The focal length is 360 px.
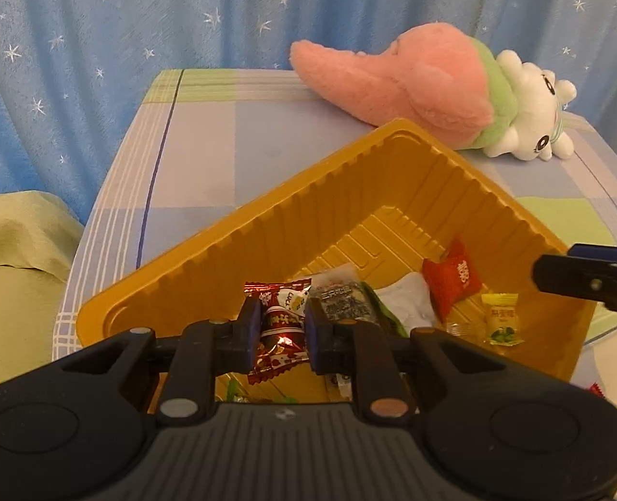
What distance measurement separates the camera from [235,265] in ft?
0.67

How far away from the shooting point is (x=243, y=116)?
37.2 cm

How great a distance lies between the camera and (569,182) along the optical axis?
38.6cm

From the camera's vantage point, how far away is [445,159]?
252mm

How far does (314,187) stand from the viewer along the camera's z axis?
0.22 m

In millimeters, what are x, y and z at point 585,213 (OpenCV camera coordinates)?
(354, -37, 353)

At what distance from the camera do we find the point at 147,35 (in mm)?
422

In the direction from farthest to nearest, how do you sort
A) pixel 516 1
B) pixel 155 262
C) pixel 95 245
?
pixel 516 1, pixel 95 245, pixel 155 262

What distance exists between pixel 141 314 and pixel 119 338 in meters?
0.09

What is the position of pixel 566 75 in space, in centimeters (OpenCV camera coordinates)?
(52.5, -33.0, 51.3)

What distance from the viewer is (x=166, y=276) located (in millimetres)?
171

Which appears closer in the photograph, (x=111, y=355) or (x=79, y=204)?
(x=111, y=355)

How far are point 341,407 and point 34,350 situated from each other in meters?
0.67

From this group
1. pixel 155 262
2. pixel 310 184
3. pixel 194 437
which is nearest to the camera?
pixel 194 437

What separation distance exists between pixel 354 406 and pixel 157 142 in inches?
13.43

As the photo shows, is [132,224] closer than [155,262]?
No

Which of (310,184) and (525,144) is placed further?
(525,144)

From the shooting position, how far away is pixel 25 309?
53.0 centimetres

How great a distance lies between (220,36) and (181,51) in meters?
0.07

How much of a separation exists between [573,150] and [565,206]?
0.18 meters

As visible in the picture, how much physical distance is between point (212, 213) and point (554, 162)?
1.487ft

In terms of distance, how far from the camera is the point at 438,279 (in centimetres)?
22.9

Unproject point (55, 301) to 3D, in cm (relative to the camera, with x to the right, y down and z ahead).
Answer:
(-47.7, 10.8, 55.6)
